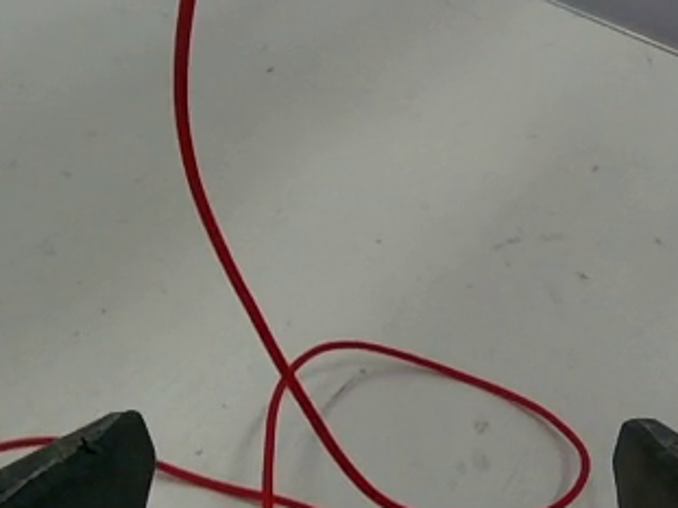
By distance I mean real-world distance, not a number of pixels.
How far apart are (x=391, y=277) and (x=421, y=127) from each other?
11.3 cm

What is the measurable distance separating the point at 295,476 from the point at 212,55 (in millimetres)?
258

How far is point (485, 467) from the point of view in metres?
0.291

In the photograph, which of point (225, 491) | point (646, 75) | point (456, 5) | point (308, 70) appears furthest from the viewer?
point (456, 5)

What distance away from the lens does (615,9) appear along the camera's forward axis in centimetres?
60.8

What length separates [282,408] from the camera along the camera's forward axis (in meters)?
0.301

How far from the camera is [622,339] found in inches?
13.54

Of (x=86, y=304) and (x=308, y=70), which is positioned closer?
(x=86, y=304)

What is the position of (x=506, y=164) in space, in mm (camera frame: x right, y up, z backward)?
(83, 43, -423)

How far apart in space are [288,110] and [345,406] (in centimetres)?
18.3

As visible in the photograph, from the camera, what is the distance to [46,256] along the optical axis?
343mm

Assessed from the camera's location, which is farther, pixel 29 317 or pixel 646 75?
pixel 646 75

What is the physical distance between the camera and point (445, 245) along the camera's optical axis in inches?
14.73

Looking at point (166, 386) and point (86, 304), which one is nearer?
point (166, 386)

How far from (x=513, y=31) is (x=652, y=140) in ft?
0.383

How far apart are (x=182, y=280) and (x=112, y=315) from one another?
3.1 centimetres

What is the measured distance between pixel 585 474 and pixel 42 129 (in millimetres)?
278

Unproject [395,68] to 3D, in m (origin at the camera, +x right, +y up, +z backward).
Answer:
(0.032, 0.100, -0.476)

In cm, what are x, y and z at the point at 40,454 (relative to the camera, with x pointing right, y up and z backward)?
(-4.3, -2.9, -12.4)

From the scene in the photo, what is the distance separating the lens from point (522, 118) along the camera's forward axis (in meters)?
0.455

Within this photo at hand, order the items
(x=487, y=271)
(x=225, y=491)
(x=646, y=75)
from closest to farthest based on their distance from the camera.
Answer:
(x=225, y=491), (x=487, y=271), (x=646, y=75)

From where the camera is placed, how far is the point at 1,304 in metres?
0.323

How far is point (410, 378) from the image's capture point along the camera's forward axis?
0.317 m
